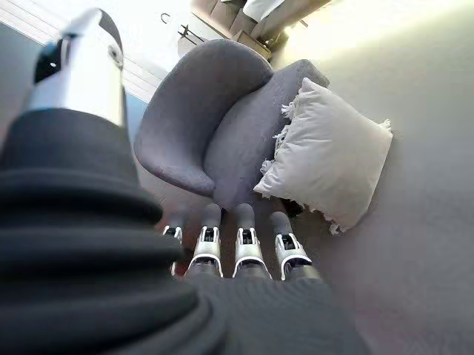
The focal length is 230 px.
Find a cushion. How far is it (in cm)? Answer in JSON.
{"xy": [326, 166], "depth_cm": 68.9}
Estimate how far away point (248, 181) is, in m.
0.783
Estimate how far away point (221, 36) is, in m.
2.323
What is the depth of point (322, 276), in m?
0.811
